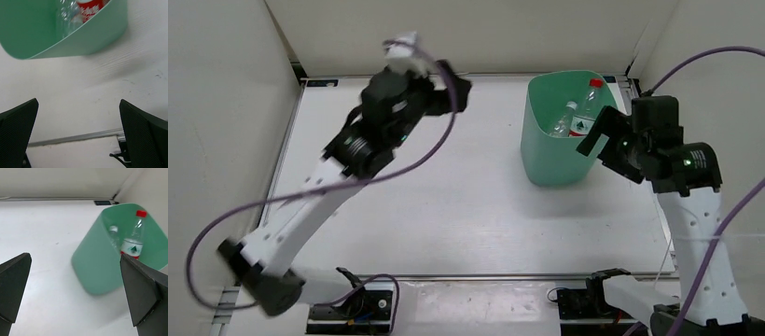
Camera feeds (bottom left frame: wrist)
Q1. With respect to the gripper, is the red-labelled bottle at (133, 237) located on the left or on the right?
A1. right

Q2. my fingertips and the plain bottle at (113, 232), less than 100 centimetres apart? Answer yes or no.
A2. yes

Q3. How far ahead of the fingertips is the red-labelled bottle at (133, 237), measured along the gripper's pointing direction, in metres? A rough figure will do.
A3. 0.24 metres

